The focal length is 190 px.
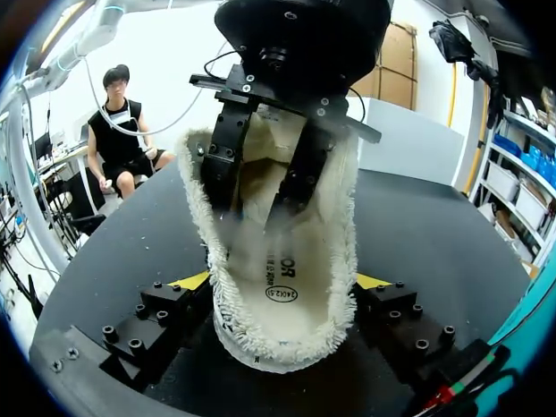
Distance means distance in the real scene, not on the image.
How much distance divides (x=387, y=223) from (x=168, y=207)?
0.261 m

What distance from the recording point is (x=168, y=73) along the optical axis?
1.161 m

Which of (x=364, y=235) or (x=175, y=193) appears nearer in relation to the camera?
(x=364, y=235)

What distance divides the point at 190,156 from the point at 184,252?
8.3cm

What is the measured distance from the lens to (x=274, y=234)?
0.130 meters

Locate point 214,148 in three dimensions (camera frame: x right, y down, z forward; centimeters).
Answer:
(-4.2, -3.9, 11.4)

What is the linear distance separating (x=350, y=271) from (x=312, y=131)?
82 mm

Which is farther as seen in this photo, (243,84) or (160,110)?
(160,110)

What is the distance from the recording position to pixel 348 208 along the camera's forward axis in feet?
0.307

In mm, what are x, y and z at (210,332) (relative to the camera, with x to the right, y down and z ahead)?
(-42, 76, 92)

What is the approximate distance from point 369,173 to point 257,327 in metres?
0.336

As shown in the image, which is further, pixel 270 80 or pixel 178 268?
pixel 178 268

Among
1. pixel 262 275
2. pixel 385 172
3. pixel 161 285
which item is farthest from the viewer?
pixel 385 172

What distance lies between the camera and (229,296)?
0.077m

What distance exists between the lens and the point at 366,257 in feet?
0.494

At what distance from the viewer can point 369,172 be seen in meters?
0.333

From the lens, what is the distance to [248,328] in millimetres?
69

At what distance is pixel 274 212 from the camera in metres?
0.129

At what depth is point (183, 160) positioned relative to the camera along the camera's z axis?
0.104m

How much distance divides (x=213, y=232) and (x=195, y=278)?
2.8 cm

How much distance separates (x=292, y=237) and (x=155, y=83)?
1975 millimetres

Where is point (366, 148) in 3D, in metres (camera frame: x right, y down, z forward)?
(0.167, -0.114, 0.318)

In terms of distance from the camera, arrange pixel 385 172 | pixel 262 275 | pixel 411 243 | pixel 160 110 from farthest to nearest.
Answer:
pixel 160 110
pixel 385 172
pixel 411 243
pixel 262 275
